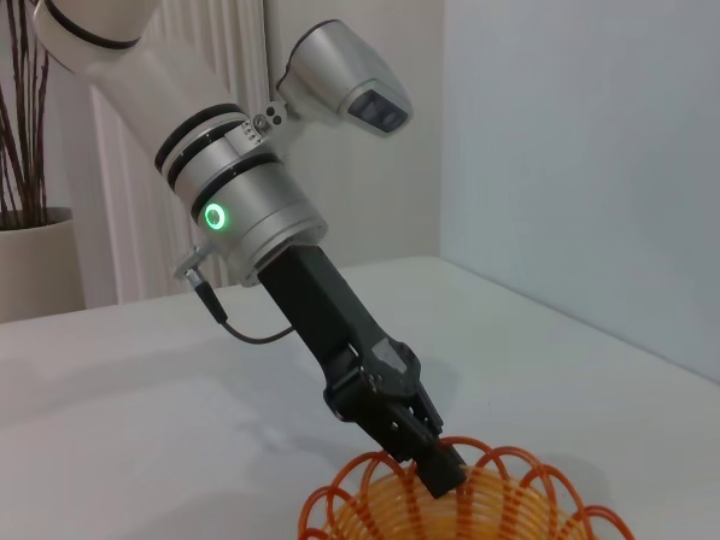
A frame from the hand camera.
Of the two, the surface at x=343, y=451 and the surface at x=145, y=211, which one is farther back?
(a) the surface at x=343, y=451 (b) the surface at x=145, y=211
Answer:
b
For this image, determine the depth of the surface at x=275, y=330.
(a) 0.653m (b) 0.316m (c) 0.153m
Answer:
a
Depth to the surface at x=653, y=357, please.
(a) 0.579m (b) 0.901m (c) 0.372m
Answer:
a
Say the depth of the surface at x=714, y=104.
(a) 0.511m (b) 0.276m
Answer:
a
